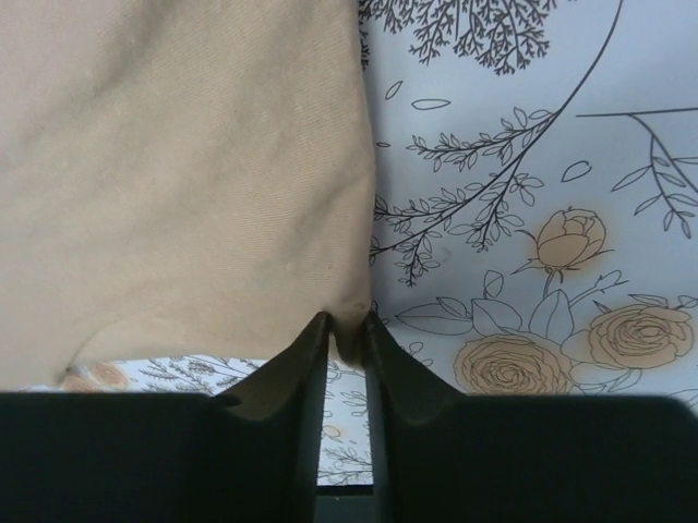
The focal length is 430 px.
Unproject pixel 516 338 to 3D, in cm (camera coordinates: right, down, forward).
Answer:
(5.5, 2.3, 13.9)

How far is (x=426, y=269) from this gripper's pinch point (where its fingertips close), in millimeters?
35

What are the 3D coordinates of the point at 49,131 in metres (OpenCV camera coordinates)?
(-0.095, -0.043, 0.135)

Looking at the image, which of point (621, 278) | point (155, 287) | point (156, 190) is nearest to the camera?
point (621, 278)

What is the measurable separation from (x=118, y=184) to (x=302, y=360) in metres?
0.094

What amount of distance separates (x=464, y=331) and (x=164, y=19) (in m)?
0.125

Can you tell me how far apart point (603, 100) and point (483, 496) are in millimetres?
94

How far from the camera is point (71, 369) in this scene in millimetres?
250

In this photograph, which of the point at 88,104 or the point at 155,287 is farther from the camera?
the point at 155,287

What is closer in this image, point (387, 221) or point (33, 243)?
point (387, 221)

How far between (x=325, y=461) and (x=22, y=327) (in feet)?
0.572

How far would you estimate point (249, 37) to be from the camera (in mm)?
103

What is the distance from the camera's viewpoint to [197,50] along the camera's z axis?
0.109 meters

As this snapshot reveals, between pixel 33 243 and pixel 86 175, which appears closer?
pixel 86 175

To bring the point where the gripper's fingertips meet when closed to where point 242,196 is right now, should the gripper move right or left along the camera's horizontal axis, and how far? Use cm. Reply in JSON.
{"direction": "left", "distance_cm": 3.2}

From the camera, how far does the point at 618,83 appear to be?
0.090 meters

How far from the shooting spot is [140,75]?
0.385ft

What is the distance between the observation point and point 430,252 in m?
0.130

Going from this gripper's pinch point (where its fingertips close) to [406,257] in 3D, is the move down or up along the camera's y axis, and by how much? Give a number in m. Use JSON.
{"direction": "up", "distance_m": 0.022}

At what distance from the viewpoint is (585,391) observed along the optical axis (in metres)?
0.144

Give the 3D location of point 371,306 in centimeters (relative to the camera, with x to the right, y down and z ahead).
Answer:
(0.8, 1.4, 15.0)

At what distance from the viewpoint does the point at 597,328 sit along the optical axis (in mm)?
128

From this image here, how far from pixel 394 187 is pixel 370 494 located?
7.47 inches

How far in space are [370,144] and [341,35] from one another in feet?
0.088

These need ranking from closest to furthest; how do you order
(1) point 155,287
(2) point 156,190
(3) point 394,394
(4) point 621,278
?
(3) point 394,394 → (4) point 621,278 → (2) point 156,190 → (1) point 155,287

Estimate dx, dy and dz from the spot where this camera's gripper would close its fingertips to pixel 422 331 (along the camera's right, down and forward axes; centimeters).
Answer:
(2.7, 0.4, 0.1)

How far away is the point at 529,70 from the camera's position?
3.70 inches
